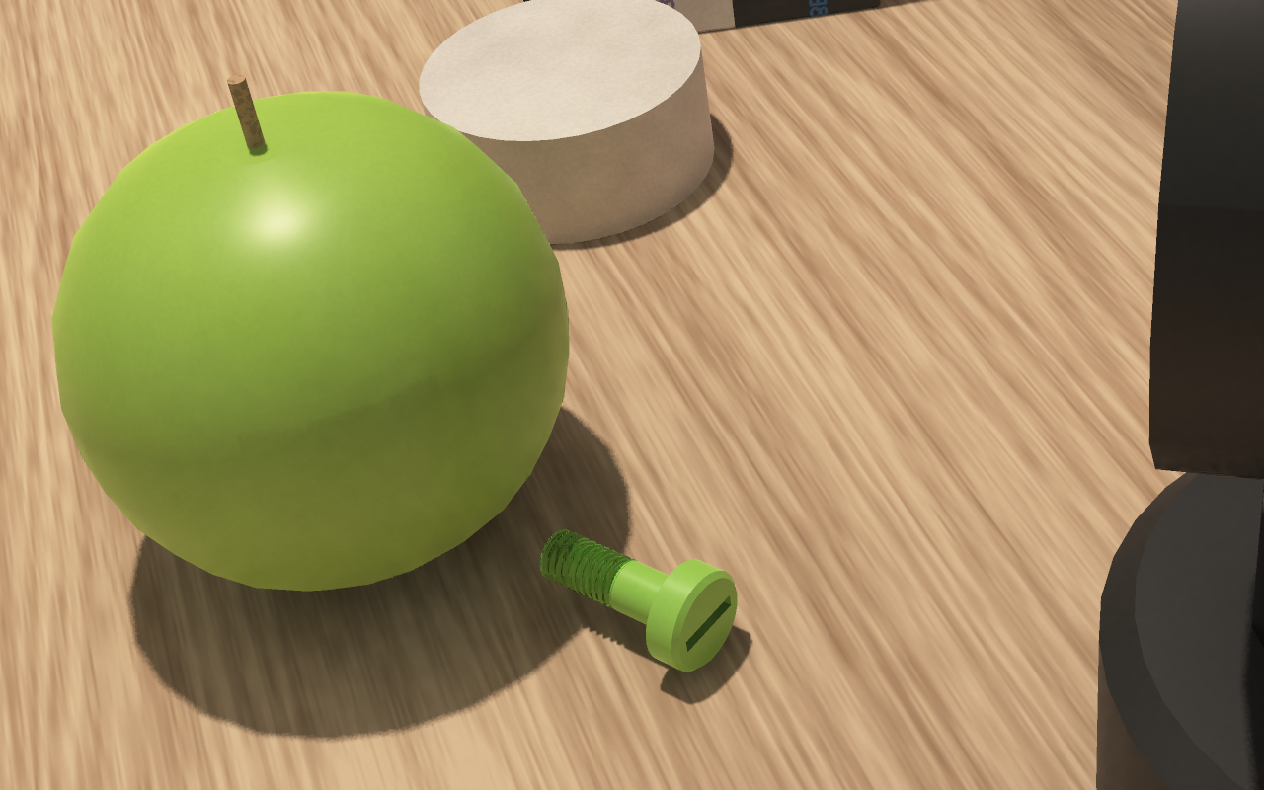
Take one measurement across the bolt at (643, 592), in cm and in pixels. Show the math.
Real span ≈ 3.0 cm
Opposite edges: (544, 545), (728, 633)
Span in the image = √((728 - 544)² + (633 - 545)²) = 204 px
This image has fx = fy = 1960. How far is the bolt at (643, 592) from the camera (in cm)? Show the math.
Distance = focal length · real span / span in the image = 1960 · 3.0 / 204 = 28.8 cm
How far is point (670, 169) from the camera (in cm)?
36.2
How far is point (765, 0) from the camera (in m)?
0.41
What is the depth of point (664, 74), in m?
0.36
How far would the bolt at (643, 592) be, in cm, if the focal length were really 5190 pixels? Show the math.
Distance = focal length · real span / span in the image = 5190 · 3.0 / 204 = 76.3 cm
